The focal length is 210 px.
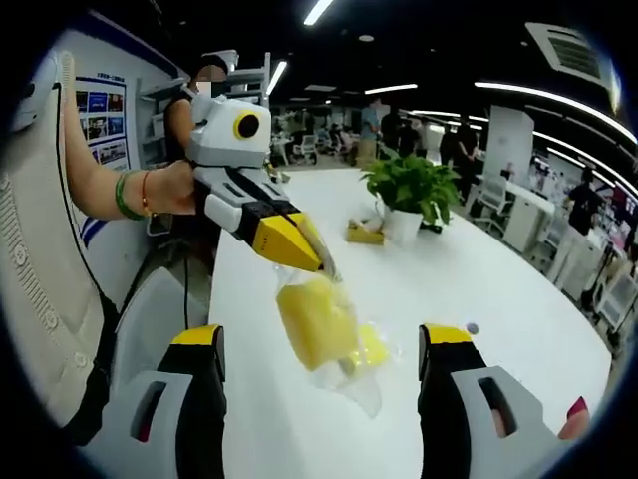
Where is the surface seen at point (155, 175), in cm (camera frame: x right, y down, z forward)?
(-19.3, -7.1, 18.3)

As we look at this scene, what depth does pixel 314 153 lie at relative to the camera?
18.564ft

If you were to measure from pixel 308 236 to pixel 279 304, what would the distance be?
0.224ft

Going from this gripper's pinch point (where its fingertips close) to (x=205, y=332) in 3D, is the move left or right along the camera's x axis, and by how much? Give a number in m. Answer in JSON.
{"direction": "left", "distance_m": 0.073}

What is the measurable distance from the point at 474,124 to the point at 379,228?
5218mm

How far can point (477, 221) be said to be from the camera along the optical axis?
109.62 inches

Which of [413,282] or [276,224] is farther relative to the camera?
[413,282]

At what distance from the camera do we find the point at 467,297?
1.557 ft

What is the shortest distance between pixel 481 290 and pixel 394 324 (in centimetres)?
33.7

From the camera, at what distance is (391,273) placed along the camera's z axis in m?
0.585

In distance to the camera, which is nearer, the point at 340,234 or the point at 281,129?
the point at 340,234

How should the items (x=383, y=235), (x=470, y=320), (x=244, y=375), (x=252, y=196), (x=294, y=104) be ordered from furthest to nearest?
(x=294, y=104) → (x=383, y=235) → (x=470, y=320) → (x=244, y=375) → (x=252, y=196)

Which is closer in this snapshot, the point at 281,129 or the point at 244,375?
the point at 244,375

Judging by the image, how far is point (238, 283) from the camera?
0.537 meters

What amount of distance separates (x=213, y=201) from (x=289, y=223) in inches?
2.33

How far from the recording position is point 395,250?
691mm

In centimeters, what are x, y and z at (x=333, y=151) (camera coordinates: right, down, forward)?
(37.0, -239.3, 565.0)

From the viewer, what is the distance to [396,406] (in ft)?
0.843

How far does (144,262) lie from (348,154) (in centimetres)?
536.9

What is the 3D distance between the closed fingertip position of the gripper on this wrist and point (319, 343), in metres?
0.028

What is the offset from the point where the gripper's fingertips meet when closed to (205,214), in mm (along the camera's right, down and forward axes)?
(-104, -73, 25)

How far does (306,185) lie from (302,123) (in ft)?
16.073

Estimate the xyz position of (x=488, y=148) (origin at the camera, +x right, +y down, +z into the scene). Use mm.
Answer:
(4079, -2116, 3559)

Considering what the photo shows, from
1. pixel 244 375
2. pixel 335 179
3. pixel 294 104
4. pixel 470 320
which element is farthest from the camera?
pixel 294 104

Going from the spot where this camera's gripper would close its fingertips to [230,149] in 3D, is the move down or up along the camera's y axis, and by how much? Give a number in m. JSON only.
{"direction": "up", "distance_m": 0.132}

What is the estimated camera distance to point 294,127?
5384 mm

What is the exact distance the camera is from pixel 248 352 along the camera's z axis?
1.175ft
